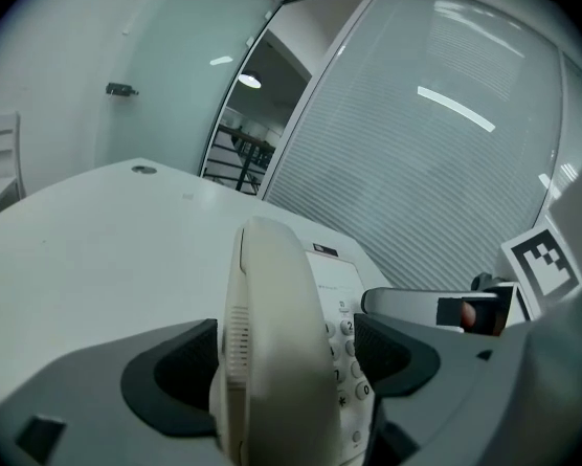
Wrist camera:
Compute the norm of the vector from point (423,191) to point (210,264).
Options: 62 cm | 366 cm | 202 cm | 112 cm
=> 62 cm
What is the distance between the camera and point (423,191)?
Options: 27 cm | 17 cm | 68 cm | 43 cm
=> 43 cm
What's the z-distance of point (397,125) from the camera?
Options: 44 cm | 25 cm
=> 44 cm
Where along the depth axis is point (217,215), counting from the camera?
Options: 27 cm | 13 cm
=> 27 cm
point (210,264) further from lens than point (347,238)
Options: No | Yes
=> No
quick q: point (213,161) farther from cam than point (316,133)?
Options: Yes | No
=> Yes
